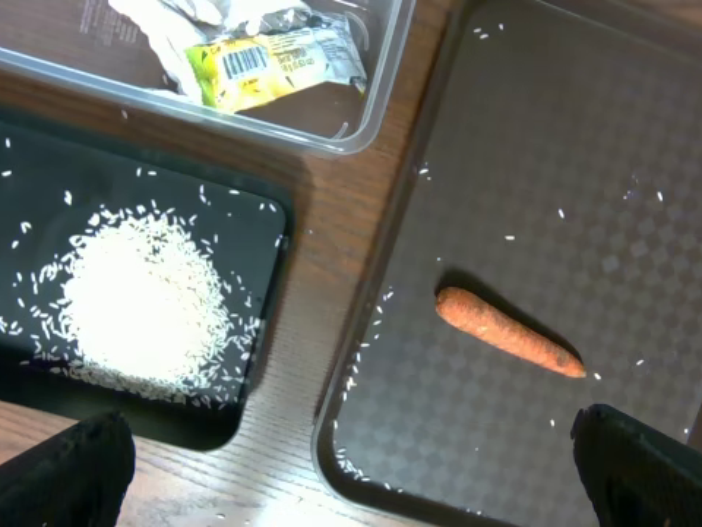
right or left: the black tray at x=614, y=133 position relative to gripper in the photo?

right

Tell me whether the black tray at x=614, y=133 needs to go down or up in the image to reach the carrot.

down

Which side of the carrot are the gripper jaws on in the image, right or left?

left

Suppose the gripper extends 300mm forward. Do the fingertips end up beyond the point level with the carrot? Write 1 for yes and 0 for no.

1

